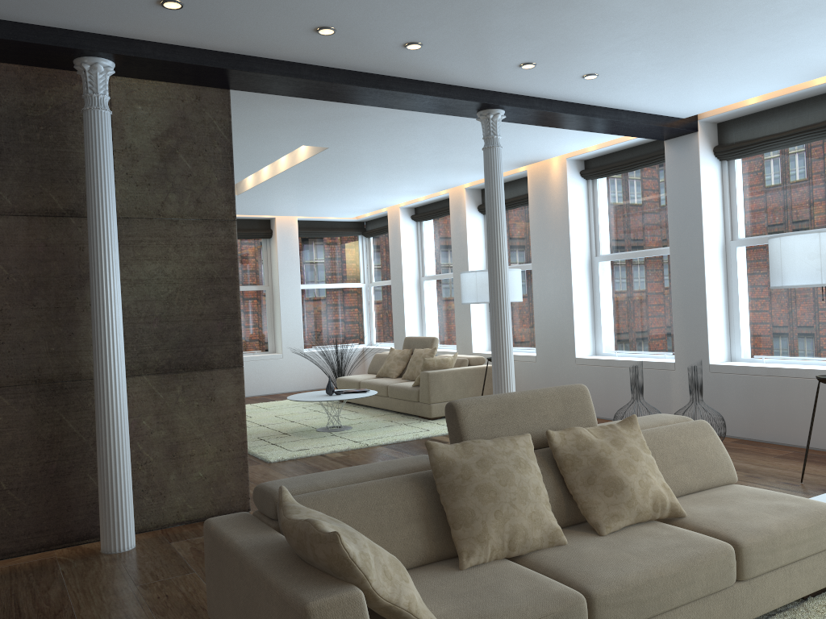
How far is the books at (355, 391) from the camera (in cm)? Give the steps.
Opposite edges: (336, 392), (370, 390)
True span ≈ 38.3 cm
Span in the image = √((370 - 336)² + (392 - 390)²) = 34 px
Focal length ≈ 720 px
Depth = focal length · true span / span in the image = 720 · 38.3 / 34 = 811.1 cm
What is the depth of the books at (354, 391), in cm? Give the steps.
Opposite edges: (339, 392), (368, 390)
True span ≈ 33.6 cm
Span in the image = √((368 - 339)² + (392 - 390)²) = 29 px
Depth = focal length · true span / span in the image = 720 · 33.6 / 29 = 834.2 cm
